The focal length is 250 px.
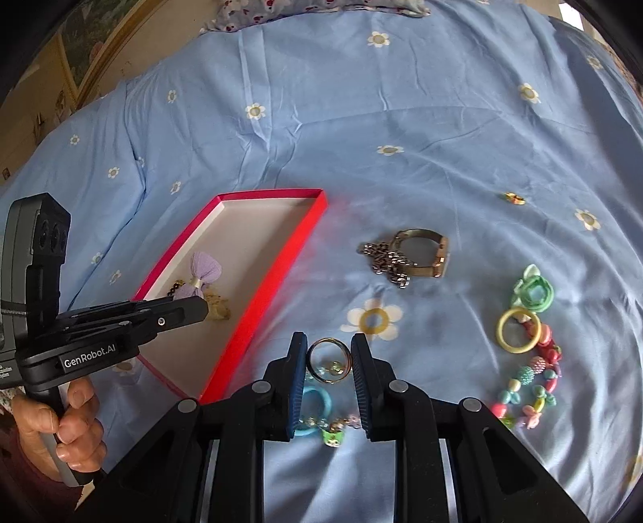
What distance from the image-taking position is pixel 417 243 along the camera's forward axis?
0.242m

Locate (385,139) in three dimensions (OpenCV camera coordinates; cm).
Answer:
(10.7, -24.8, 39.3)

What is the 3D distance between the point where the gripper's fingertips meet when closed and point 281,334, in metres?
0.094

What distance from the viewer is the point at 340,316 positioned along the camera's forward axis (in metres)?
0.213

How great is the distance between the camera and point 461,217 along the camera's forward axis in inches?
9.01

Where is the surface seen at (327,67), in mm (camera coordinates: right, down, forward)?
(1, -452, 397)

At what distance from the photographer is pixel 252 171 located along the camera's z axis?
496 millimetres

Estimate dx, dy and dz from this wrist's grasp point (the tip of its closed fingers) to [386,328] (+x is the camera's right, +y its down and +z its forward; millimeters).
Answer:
(47, 7, 65)

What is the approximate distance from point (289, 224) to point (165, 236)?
12.50 inches

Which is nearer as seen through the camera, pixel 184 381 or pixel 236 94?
pixel 184 381

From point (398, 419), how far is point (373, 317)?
0.138 meters

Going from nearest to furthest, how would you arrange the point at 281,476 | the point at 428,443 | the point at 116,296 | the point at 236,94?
the point at 428,443
the point at 281,476
the point at 116,296
the point at 236,94

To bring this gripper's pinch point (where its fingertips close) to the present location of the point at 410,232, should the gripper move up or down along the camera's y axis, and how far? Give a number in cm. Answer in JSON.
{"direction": "up", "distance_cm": 8.2}

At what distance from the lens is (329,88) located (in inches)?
16.48

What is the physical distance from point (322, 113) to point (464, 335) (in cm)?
49.3

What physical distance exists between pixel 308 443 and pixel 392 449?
0.056m

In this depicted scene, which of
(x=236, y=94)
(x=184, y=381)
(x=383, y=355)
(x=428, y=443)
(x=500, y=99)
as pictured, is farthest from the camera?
(x=236, y=94)

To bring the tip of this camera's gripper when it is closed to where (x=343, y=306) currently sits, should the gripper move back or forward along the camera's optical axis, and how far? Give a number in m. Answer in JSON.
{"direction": "forward", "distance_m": 0.090}

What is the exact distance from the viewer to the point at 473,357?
0.152 m

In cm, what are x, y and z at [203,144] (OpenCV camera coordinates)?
(-32.9, -35.0, 53.3)

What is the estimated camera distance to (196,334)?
0.800 feet

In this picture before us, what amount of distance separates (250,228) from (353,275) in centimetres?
18.4

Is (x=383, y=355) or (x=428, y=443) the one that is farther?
(x=383, y=355)

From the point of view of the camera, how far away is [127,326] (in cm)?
9.8

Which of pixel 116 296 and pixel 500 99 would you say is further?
pixel 116 296

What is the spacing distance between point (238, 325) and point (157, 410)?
0.467 ft

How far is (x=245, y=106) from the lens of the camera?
17.96 inches
